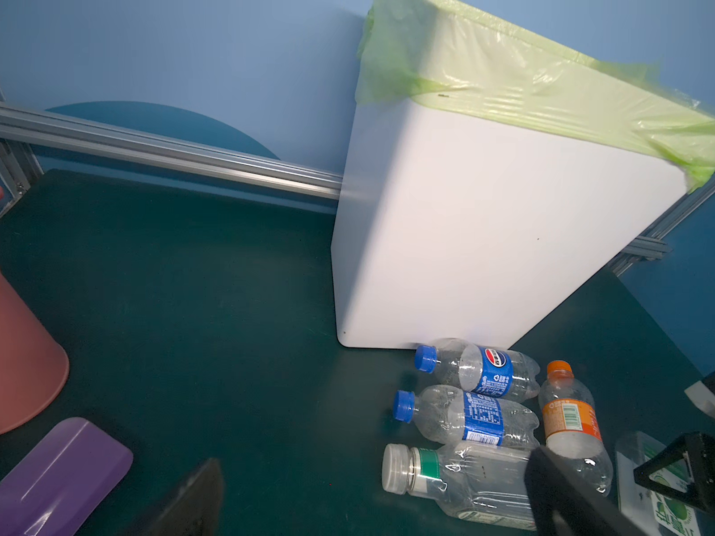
Sliding the white bin at pixel x=480, y=232 straight sideways out of the frame, which way is the longer trip, right or left? -> left
Imagine wiping the image blank with a sideways stroke beginning at the left border. Does the purple scoop at pixel x=56, y=478 vanish ahead of the centre point? -> yes
